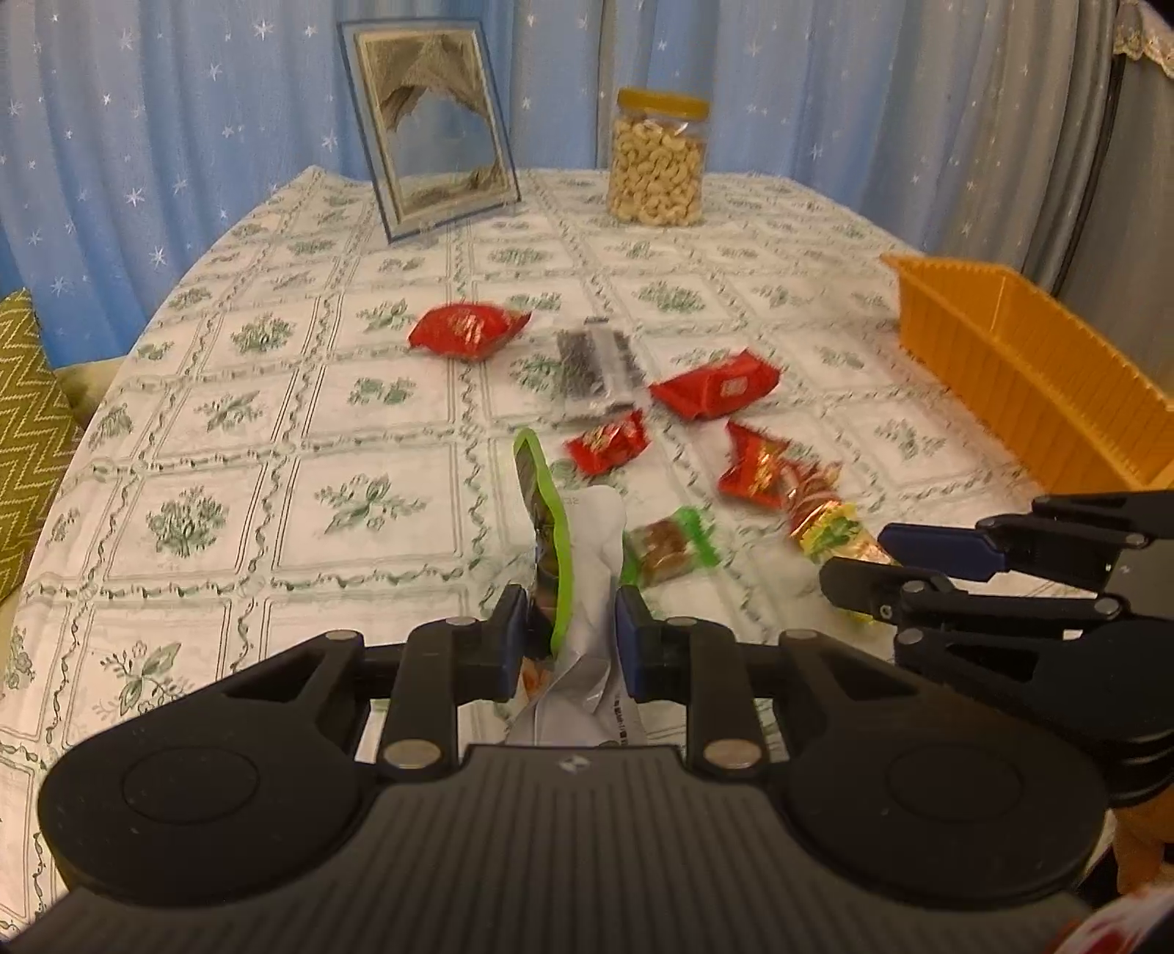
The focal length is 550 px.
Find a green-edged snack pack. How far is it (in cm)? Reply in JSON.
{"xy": [670, 548], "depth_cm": 20.8}
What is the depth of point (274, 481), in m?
0.242
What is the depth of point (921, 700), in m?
0.063
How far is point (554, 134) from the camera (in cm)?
67.4
